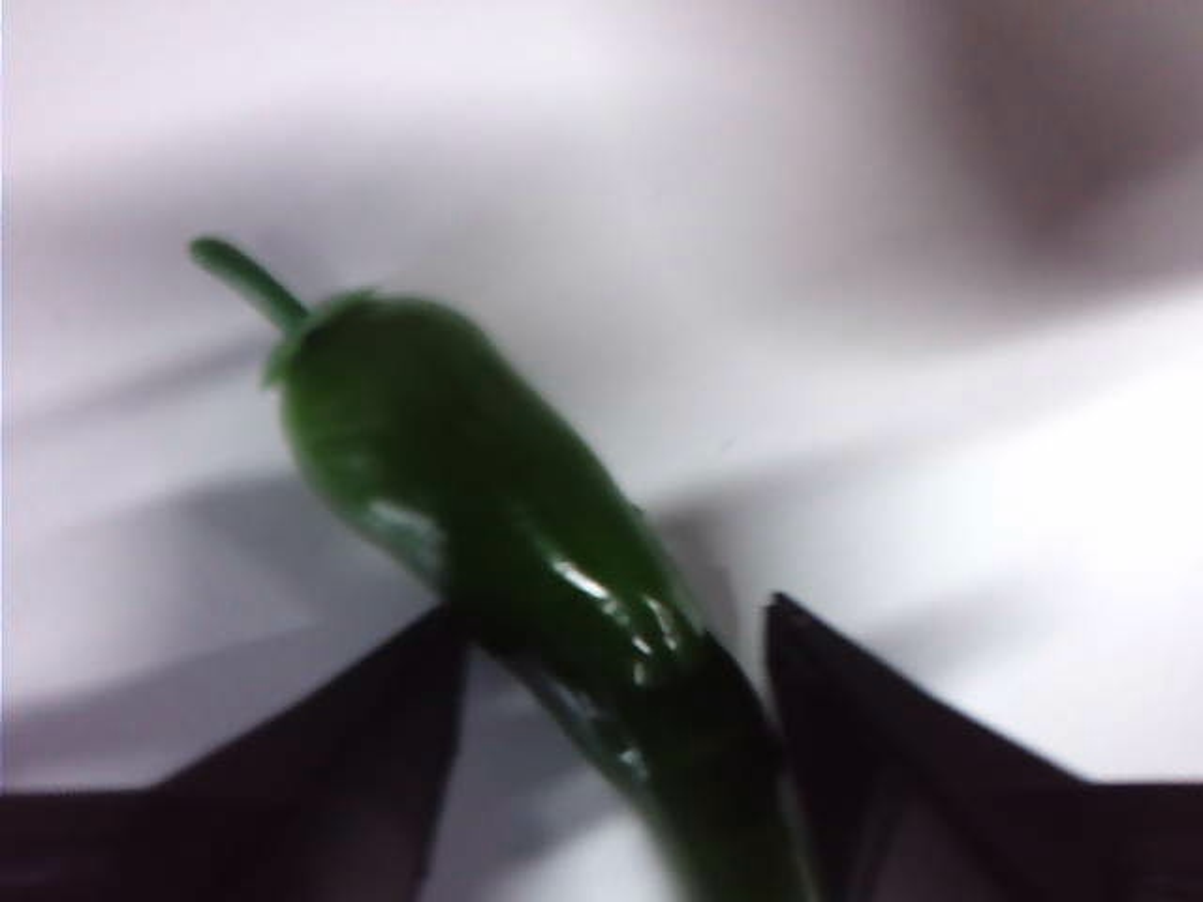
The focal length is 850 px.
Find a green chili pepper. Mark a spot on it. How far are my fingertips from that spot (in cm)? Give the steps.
Where the fingertips would meet: pixel (615, 624), depth ≈ 13.3 cm
Green chili pepper: pixel (510, 527), depth ≈ 10.6 cm
Ahead = object depth - fingertip depth = 10.6 - 13.3 = -2.7 cm
Right of the fingertips ≈ -1.3 cm
Down from the fingertips ≈ -1.8 cm
Straight-line distance = √(ahead² + right² + down²) = √((-2.7)² + (-1.3)² + (-1.8)²) = 3.5 cm
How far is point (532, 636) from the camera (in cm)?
10.8
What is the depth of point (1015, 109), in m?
0.15
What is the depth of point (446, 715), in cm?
11.7
